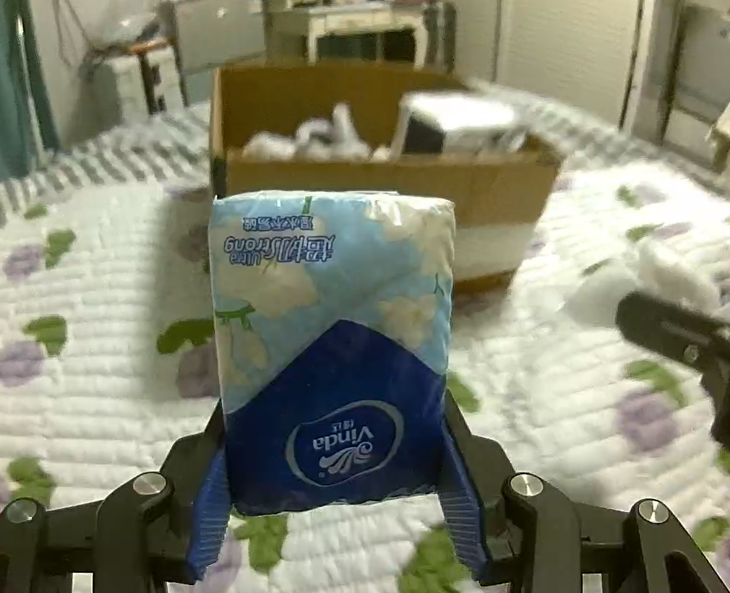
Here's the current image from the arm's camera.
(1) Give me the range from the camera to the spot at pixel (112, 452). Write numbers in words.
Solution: nineteen centimetres
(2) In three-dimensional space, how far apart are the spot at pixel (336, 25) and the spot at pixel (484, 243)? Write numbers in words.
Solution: one hundred eighty-eight centimetres
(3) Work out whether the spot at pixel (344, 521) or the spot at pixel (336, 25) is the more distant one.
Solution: the spot at pixel (336, 25)
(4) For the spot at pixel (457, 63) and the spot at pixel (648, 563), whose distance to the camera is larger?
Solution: the spot at pixel (457, 63)
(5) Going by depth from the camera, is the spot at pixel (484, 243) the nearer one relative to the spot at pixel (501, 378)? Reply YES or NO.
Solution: NO
